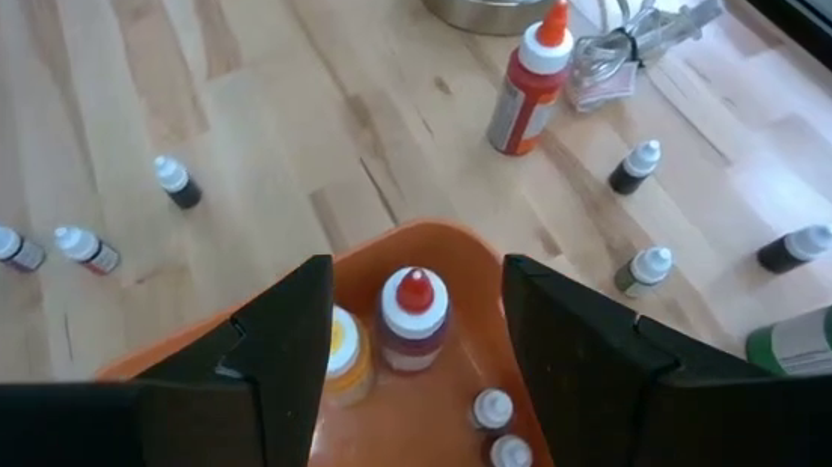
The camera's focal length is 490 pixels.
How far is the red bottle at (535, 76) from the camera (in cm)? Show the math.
Physical span ~ 3.2 cm
Edges: (508, 68), (561, 84)
Span in pixels = sqrt((561 - 508)**2 + (84 - 68)**2) = 55 px
Depth = focal length * physical span / span in pixels = 490 * 3.2 / 55 = 28.5 cm
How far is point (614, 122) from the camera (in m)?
0.358
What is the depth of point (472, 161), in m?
0.345
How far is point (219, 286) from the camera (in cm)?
30.6
